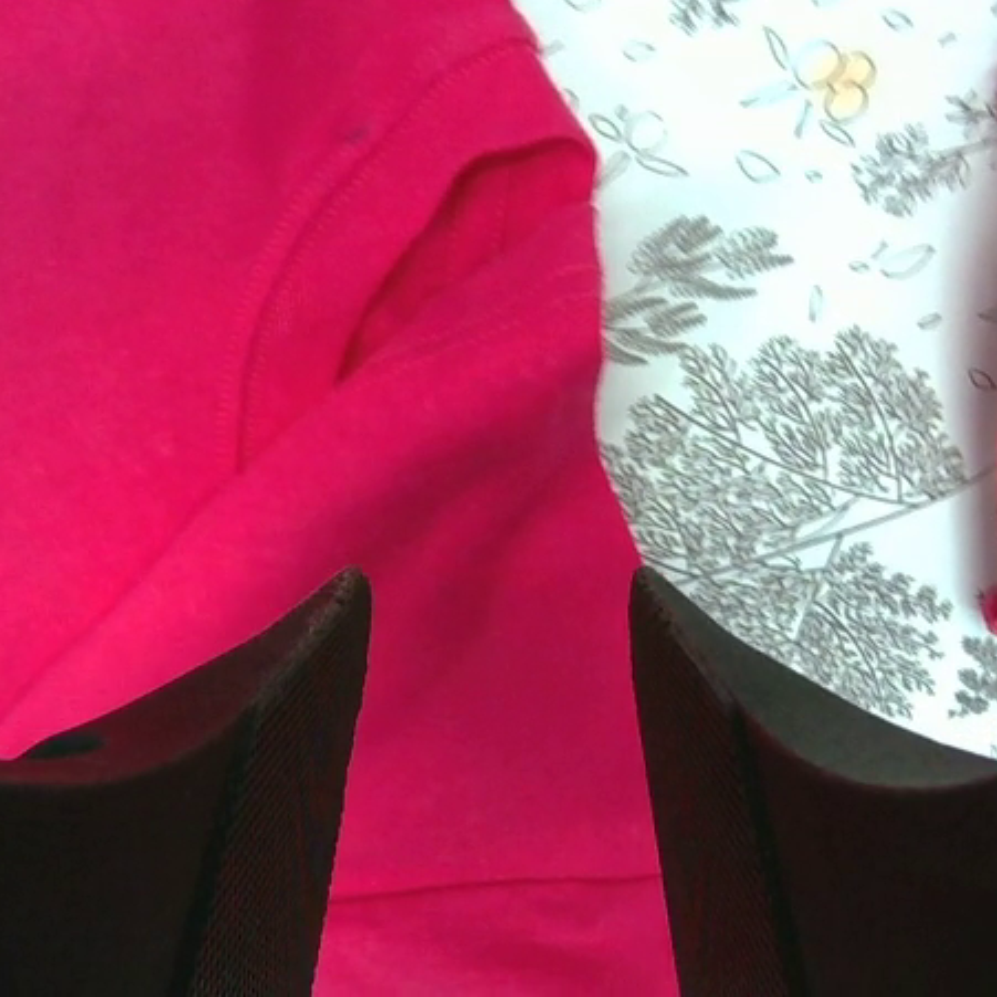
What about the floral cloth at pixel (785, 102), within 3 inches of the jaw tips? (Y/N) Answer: N
